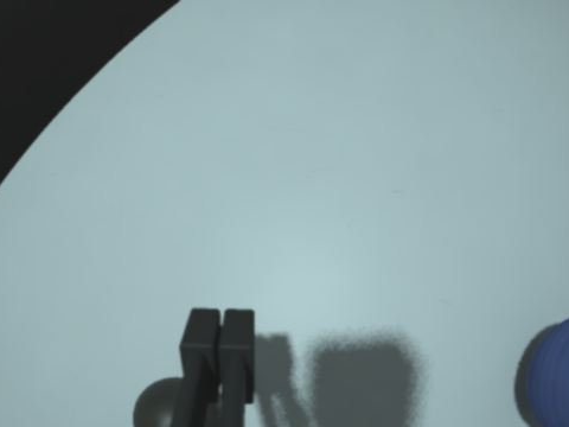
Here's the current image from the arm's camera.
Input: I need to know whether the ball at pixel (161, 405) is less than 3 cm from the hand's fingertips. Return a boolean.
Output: False
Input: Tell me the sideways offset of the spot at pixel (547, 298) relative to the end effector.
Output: Right: 16.0 cm.
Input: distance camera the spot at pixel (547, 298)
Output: 13.5 cm.
